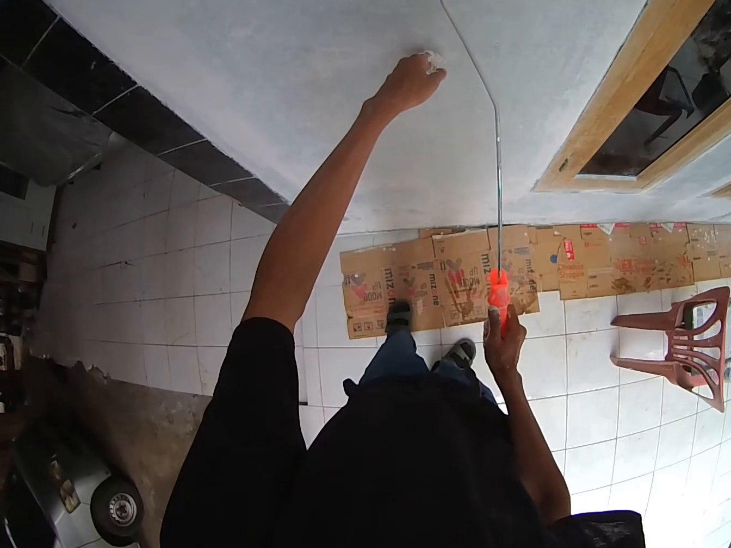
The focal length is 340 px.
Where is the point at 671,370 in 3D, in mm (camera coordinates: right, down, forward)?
(1171, 402, 858)

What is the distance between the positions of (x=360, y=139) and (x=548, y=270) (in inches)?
54.02

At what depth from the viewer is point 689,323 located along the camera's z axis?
81.3 centimetres

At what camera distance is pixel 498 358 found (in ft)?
1.599

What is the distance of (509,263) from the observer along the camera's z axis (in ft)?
4.760

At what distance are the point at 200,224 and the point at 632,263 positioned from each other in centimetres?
254.5

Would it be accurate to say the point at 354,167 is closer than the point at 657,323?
Yes

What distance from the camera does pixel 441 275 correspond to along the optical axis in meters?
1.533

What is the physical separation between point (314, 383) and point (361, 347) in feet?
1.092

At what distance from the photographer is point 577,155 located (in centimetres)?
73.3

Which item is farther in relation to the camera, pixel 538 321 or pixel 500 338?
pixel 538 321

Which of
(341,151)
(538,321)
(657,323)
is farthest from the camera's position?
(538,321)

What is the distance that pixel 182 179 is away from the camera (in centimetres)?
211.7

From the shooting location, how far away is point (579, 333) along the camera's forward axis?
1334 mm

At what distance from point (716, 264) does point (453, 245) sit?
1644 mm

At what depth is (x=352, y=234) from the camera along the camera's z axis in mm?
1656

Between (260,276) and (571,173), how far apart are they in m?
0.941

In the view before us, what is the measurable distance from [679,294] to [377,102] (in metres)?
1.881

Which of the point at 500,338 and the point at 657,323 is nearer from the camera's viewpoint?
the point at 500,338

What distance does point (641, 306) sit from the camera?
1.250m

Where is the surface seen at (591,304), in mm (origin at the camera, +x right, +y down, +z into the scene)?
(1078, 155, 1344)

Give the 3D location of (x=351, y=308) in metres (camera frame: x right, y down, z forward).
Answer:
(-0.067, 0.163, 1.610)

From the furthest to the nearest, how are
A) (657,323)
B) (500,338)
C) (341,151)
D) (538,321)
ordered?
(538,321) > (657,323) > (500,338) > (341,151)
